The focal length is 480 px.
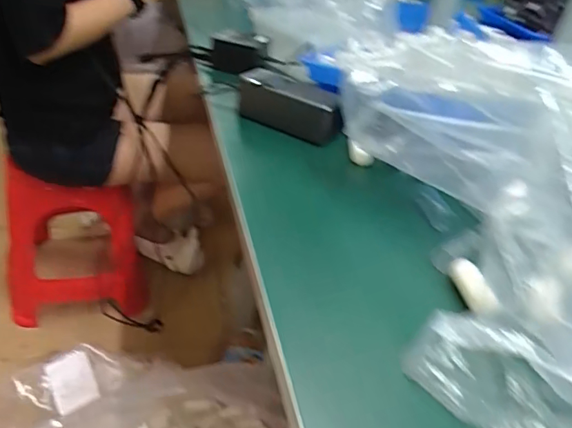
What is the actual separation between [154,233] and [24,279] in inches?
12.75

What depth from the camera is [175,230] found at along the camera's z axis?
1264mm

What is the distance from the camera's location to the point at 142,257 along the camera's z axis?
1269 mm

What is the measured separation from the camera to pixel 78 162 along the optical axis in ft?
3.298

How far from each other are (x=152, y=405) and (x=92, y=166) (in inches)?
20.62

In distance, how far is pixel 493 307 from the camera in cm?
33.8

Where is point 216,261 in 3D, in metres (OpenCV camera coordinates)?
(-0.189, 0.129, 1.298)

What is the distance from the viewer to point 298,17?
849 mm

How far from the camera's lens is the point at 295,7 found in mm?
833

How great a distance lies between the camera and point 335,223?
60.8cm

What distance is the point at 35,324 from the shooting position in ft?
3.842

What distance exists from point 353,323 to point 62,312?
85.8 centimetres

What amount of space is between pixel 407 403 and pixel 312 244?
0.737 ft

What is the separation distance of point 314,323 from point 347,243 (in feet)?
0.394

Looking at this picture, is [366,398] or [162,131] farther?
[162,131]

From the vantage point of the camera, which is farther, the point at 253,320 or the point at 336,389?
the point at 253,320

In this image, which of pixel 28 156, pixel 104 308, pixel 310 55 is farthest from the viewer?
pixel 104 308

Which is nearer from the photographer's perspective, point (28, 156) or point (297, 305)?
point (297, 305)

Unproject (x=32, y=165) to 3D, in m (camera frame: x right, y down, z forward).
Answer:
(-0.549, -0.104, 1.005)

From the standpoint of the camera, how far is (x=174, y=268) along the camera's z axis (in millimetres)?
1289

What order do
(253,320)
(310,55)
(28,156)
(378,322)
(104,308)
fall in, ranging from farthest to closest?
(253,320) > (104,308) > (28,156) > (310,55) > (378,322)

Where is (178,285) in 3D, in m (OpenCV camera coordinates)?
(-0.294, 0.194, 1.294)

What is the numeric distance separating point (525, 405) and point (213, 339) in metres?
1.059
